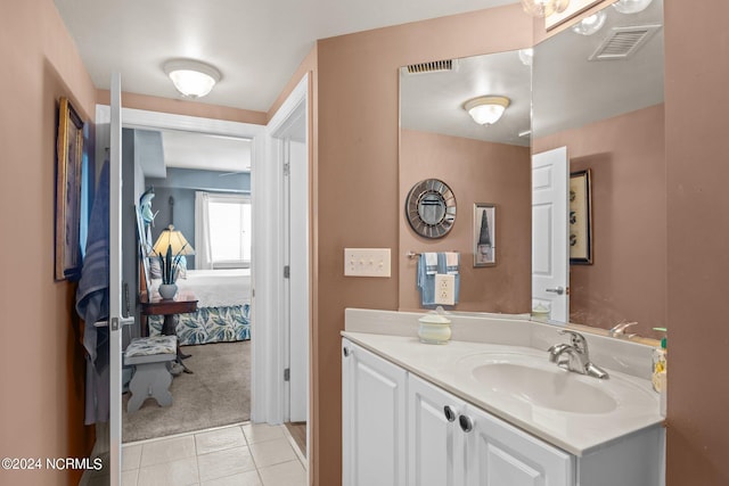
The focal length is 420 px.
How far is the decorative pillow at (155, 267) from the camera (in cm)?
493.8
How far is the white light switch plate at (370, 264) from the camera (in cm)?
193.3
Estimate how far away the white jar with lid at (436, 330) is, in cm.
170.2
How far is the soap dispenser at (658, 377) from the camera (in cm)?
112.0
